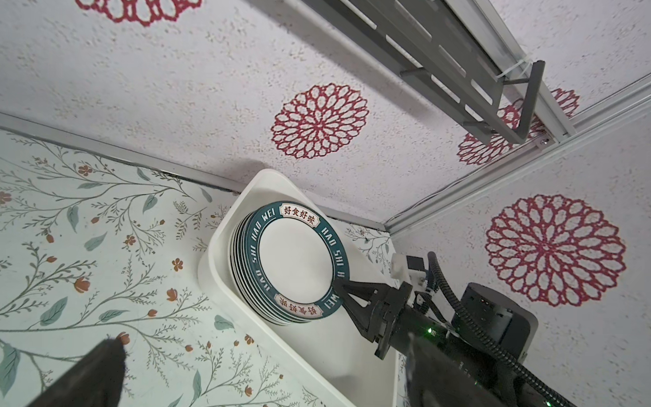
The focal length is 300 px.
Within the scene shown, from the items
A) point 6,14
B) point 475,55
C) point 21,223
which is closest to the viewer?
point 6,14

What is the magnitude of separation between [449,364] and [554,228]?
755mm

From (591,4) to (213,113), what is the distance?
531mm

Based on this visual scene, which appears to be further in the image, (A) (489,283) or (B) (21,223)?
(A) (489,283)

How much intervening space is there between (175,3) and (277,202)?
0.986 ft

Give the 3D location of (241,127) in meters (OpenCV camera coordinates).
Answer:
(-0.139, -0.116, 0.459)

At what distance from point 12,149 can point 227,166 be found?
0.30 metres

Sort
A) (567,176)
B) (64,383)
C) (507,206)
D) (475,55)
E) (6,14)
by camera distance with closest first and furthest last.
(64,383), (6,14), (475,55), (567,176), (507,206)

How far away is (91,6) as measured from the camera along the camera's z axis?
255mm

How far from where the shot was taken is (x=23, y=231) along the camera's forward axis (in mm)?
274

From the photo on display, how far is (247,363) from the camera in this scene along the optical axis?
405 mm

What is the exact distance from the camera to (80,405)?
59mm

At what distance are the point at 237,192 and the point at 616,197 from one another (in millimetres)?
704

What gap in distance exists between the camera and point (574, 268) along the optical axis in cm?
68.5

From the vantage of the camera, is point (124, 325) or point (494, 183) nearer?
point (124, 325)

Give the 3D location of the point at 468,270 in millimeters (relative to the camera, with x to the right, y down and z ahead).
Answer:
(330, 146, 805)

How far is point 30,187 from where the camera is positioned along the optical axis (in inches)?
11.61

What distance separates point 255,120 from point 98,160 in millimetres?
235

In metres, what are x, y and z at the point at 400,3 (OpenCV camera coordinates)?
(0.073, -0.193, 0.313)

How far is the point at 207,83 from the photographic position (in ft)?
1.23

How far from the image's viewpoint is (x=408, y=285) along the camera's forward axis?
0.45m

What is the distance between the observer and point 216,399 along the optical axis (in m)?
0.36

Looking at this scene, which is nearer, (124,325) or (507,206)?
(124,325)
